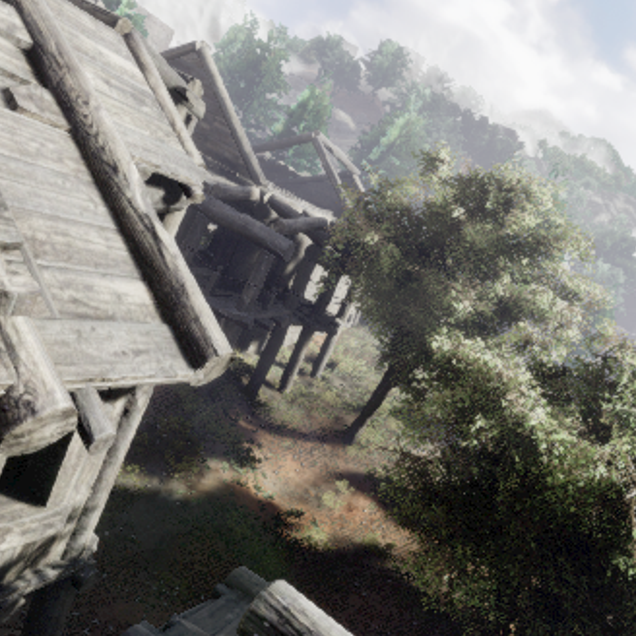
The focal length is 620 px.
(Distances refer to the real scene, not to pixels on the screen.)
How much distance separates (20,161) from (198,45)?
55.6 ft

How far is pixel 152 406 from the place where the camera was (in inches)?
632

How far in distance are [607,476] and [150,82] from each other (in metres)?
8.49

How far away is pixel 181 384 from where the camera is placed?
56.1 ft

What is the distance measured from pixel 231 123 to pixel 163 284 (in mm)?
15108

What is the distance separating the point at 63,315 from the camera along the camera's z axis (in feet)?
17.4

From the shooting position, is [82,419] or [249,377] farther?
[249,377]

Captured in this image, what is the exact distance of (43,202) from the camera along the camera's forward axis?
19.6 feet

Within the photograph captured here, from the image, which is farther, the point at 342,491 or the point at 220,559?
the point at 342,491

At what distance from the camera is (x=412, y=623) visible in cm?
1303

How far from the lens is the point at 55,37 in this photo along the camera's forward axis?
7477 mm

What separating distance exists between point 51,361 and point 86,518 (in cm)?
309

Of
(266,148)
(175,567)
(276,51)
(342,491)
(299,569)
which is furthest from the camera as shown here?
(276,51)

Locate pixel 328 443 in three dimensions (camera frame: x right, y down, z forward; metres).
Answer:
(0.36, 3.99, 19.41)

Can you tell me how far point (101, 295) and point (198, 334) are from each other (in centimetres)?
101

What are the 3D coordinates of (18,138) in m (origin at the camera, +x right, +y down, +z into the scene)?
(-2.90, -1.72, 6.26)

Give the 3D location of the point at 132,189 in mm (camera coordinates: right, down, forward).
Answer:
(-2006, -1385, 6939)

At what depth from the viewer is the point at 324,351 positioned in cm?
2362

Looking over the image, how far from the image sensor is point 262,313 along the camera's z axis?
17854 mm

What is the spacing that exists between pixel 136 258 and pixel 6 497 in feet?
9.01

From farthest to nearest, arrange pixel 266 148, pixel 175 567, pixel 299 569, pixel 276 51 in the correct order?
pixel 276 51 → pixel 266 148 → pixel 299 569 → pixel 175 567

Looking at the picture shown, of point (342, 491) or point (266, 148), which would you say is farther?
point (266, 148)

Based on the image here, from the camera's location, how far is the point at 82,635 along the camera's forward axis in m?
10.5
